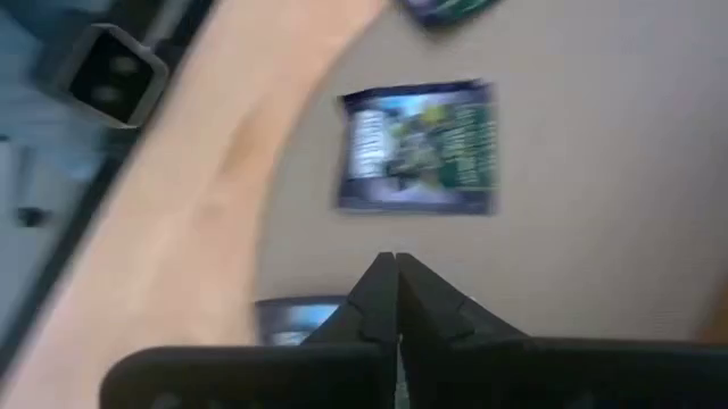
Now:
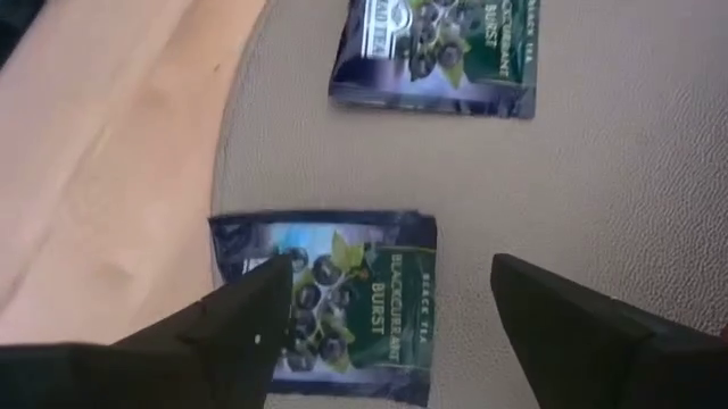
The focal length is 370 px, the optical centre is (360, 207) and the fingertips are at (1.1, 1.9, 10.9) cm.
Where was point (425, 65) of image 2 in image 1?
[409, 180]
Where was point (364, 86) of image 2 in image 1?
[364, 199]
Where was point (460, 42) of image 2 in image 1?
[435, 160]
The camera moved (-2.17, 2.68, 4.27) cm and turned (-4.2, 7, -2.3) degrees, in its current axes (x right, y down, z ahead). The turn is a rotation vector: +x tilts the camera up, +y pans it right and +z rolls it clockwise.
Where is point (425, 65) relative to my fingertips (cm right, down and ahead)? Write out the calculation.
Same point in image 1: (409, 180)
Lens distortion: small
With the camera's turn undone = (409, 180) rotated by (4.2, -7, 2.3) degrees = (365, 154)
Shift in y = 154 − 65 = 89 px
Pixels from centre = 154 − 207 = -53 px
Depth = (focal length × move down − pixels from centre × move ahead) ÷ shift = (370 × 2.68 − (-53) × 4.27) ÷ 89 = (991.6 − (-226.31)) ÷ 89 = 1217.91 ÷ 89 = 13.7 cm
Right of the camera = (x − centre x) × depth ÷ focal length = (425 − 360) × 13.7 ÷ 370 = 2.4 cm
Down from the camera = (y − centre y) × depth ÷ focal length = (65 − 207) × 13.7 ÷ 370 = -5.3 cm
From the fingertips = (right, down, depth) − fingertips = (2.4, -5.3, 13.7) − (1.1, 1.9, 10.9) = (1.3, -7.2, 2.8) cm
Is that point where the fingertips would close? no
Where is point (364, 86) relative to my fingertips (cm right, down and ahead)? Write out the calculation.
Same point in image 1: (364, 199)
Lens distortion: small
With the camera's turn undone = (364, 199) rotated by (4.2, -7, 2.3) degrees = (319, 171)
Shift in y = 171 − 86 = 85 px
Pixels from centre = 171 − 207 = -36 px
Depth = (focal length × move down − pixels from centre × move ahead) ÷ shift = (370 × 2.68 − (-36) × 4.27) ÷ 85 = (991.6 − (-153.72)) ÷ 85 = 1145.32 ÷ 85 = 13.5 cm
Right of the camera = (x − centre x) × depth ÷ focal length = (364 − 360) × 13.5 ÷ 370 = 0.1 cm
Down from the camera = (y − centre y) × depth ÷ focal length = (86 − 207) × 13.5 ÷ 370 = -4.4 cm
From the fingertips = (right, down, depth) − fingertips = (0.1, -4.4, 13.5) − (1.1, 1.9, 10.9) = (-1.0, -6.3, 2.6) cm
Is that point where the fingertips would close? no
